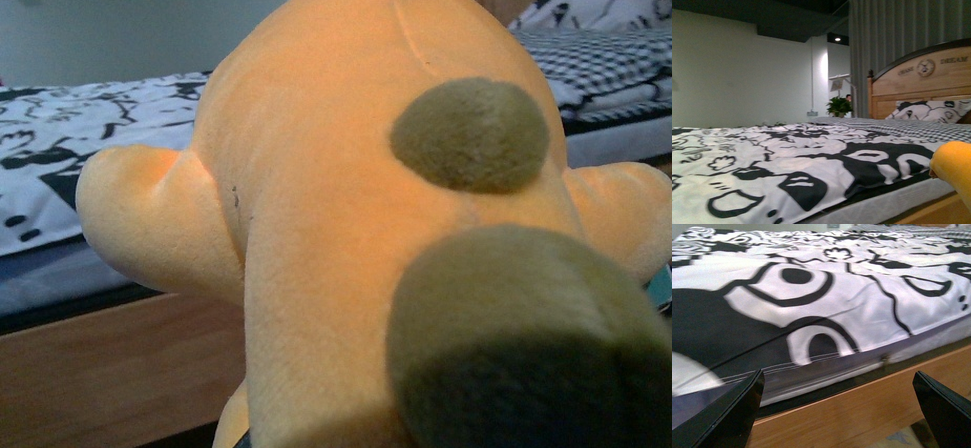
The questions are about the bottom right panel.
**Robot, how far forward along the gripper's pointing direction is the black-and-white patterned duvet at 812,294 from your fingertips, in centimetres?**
It's 9.7cm.

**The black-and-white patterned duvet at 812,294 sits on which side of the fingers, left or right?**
I'm going with left.

